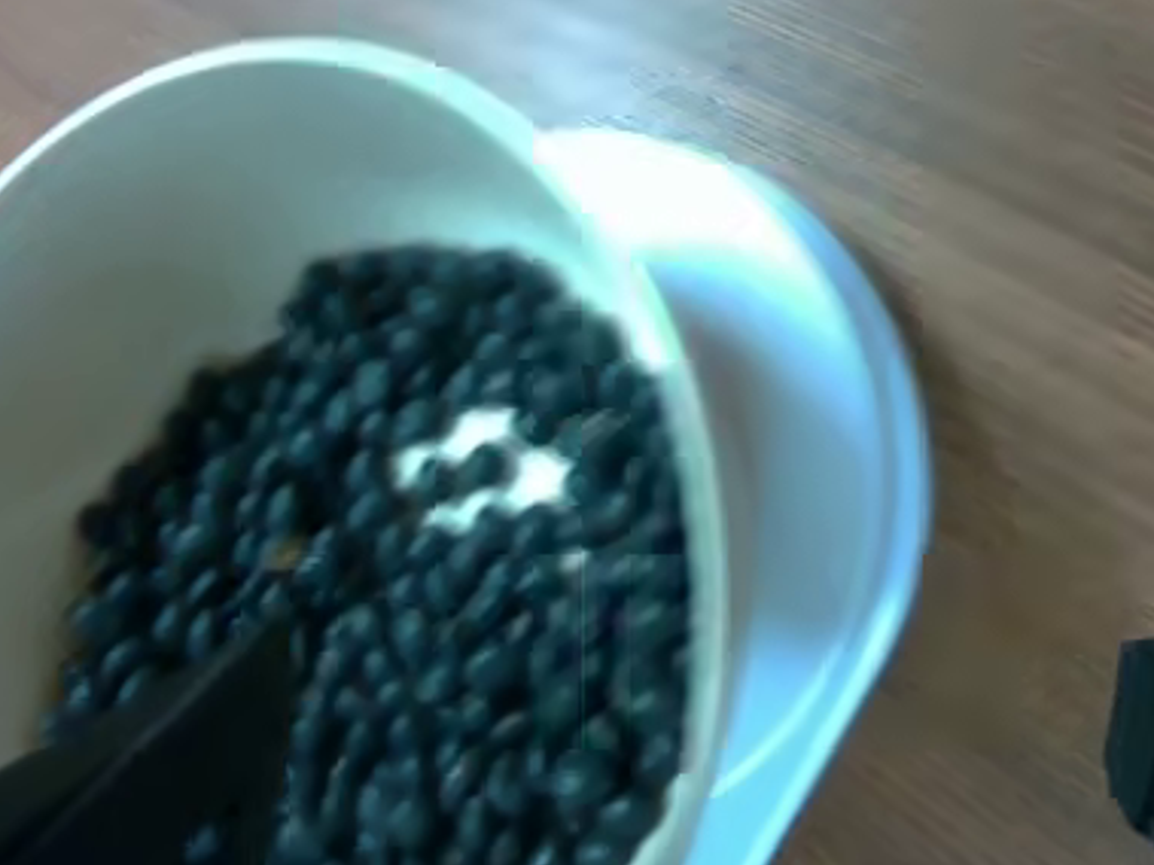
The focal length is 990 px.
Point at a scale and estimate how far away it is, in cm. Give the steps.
Location: (784, 324)
Opposite edges: (702, 153), (829, 755)
Apparent size = sqrt((829 - 702)**2 + (755 - 153)**2) = 615 px
Real size ~ 12.3 cm
Depth = focal length * real size / apparent size = 990 * 12.3 / 615 = 19.8 cm
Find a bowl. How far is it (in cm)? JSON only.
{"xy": [278, 153], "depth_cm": 18.0}
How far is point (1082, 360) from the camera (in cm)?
20.5
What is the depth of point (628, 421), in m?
0.18
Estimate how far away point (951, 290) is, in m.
0.22
